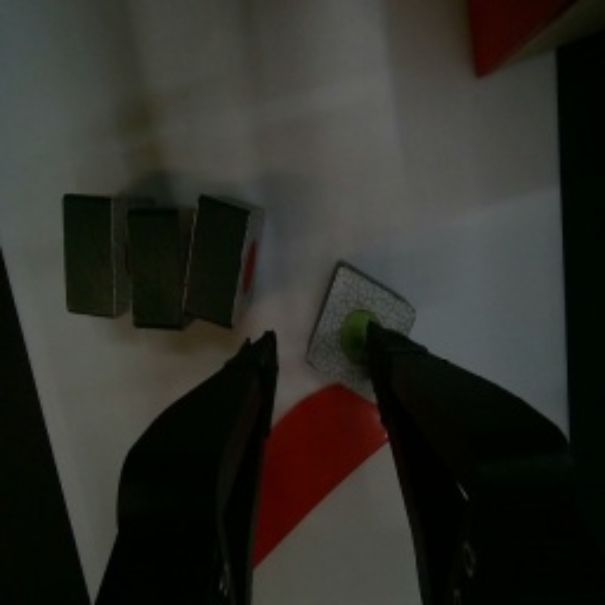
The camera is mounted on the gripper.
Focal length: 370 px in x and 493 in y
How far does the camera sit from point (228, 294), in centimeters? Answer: That's 15.2 centimeters.
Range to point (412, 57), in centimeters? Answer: Point (412, 57) sits about 16.6 centimeters away.
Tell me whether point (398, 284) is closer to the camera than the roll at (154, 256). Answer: no
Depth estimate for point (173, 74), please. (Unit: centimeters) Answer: It's 17.3 centimeters away.
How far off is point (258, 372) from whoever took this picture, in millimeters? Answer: 109 millimeters or so.
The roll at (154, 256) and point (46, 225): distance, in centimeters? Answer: Looks like 8.0 centimeters.
